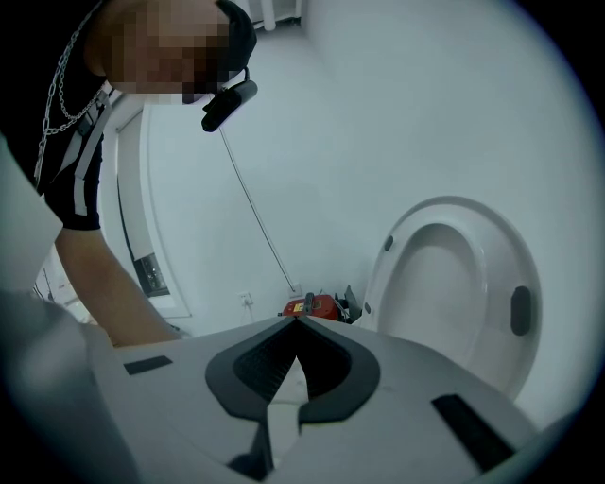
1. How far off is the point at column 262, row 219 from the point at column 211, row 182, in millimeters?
About 389 millimeters.
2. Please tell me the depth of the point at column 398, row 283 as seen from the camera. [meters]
It's 0.260 meters away.
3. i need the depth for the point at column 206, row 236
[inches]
Maybe 30.5 inches.
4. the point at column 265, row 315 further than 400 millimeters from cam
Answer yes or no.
yes
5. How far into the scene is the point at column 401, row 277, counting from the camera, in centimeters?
About 25.5 centimeters from the camera.
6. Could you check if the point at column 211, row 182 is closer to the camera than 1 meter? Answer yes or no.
yes
